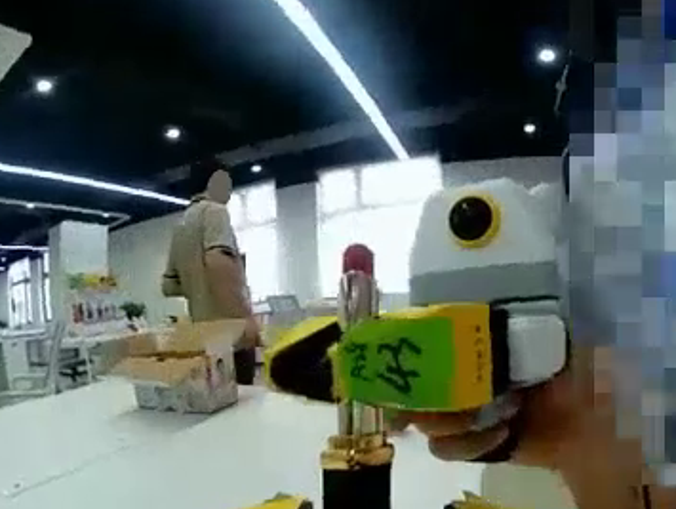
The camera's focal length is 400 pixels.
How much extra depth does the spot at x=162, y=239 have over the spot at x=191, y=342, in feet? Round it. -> About 17 feet.
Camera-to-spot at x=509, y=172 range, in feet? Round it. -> About 16 feet.
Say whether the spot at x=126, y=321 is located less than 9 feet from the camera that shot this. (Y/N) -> N.
